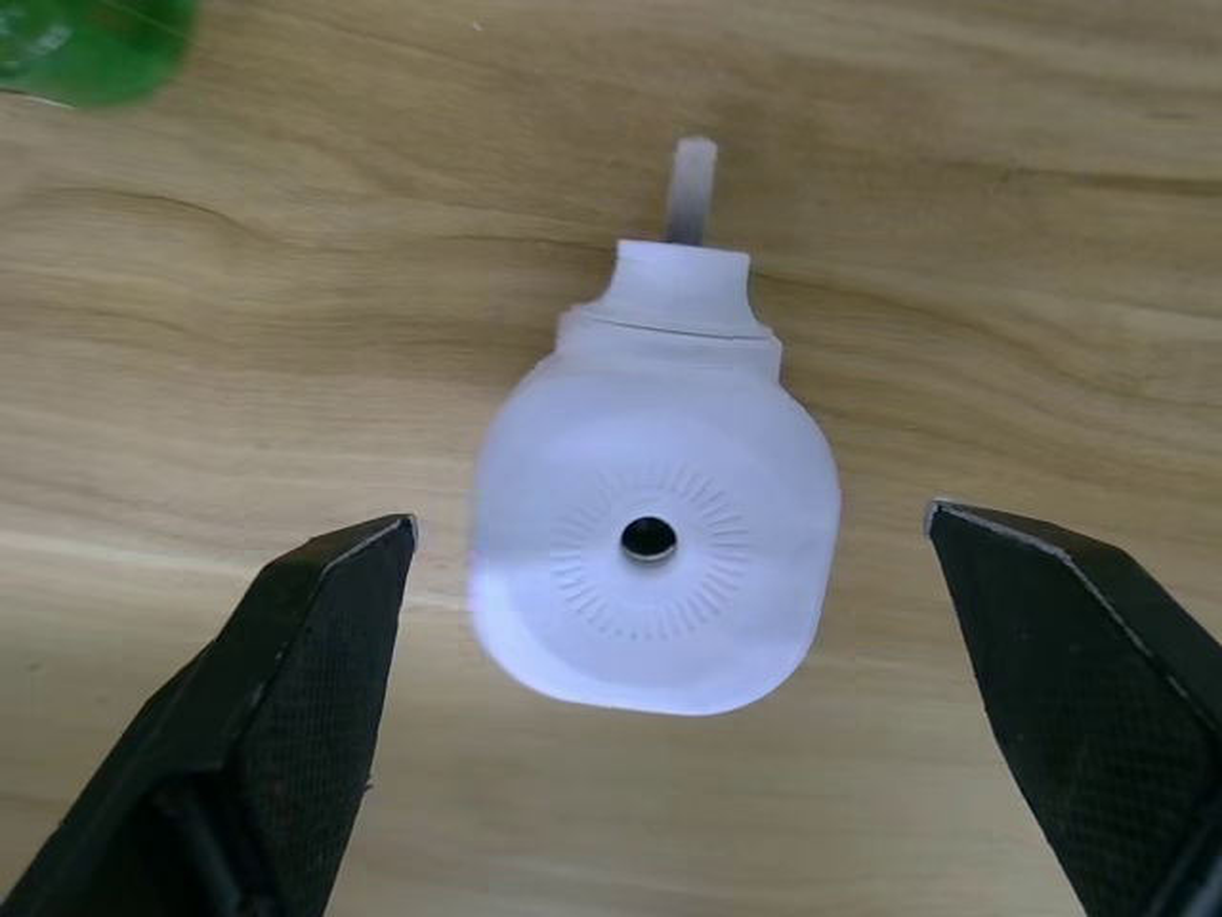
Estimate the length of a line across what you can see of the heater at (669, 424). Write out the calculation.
Physical size ≈ 4.8 cm
Endpoints: (498, 413), (822, 435)
Size in pixels = √((822 - 498)² + (435 - 413)²) = 325 px
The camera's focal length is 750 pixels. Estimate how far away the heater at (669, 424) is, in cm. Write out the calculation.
Depth = focal length × physical size / size in pixels = 750 × 4.8 / 325 = 11.1 cm
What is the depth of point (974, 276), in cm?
14.6
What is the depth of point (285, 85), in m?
0.136
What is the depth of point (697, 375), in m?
0.107
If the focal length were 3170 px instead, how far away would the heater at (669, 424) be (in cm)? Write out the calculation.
Depth = focal length × physical size / size in pixels = 3170 × 4.8 / 325 = 46.8 cm
